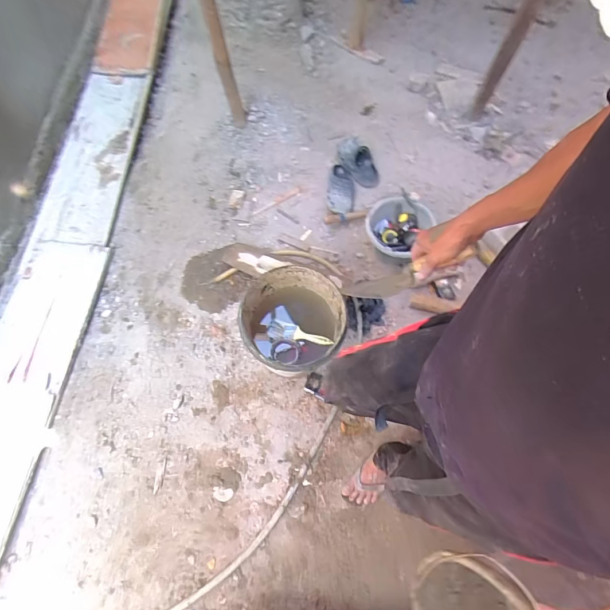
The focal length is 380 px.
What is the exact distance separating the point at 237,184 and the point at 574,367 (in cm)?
160.8

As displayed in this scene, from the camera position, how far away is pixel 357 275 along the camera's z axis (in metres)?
1.481

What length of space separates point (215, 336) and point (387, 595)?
38.54 inches

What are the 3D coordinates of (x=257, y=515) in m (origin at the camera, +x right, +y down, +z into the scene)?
(-0.153, 0.665, 1.177)

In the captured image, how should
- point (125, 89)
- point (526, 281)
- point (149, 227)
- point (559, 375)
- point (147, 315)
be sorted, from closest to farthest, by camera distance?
1. point (559, 375)
2. point (526, 281)
3. point (147, 315)
4. point (149, 227)
5. point (125, 89)

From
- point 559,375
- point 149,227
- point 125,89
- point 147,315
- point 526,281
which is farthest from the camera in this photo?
point 125,89

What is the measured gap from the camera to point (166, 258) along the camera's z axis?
1548mm

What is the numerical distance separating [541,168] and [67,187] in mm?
1794

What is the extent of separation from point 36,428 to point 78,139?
1.314m

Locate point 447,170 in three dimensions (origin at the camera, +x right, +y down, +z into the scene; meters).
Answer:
(0.589, -0.556, 1.625)

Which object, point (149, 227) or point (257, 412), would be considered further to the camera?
point (149, 227)

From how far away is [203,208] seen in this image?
161.1 centimetres

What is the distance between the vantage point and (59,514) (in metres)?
1.142

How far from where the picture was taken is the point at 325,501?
1.191 m

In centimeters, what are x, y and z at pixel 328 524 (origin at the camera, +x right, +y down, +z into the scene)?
(7.3, 68.4, 116.6)

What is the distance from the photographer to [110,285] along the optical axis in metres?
1.489

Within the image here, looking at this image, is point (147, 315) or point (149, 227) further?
point (149, 227)

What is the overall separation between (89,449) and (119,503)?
20.5 cm

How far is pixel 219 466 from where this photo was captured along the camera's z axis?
1.235 m

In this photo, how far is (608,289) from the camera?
0.195 m

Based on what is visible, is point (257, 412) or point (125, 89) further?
point (125, 89)

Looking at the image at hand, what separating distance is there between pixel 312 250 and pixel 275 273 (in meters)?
0.448

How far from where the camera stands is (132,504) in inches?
46.56
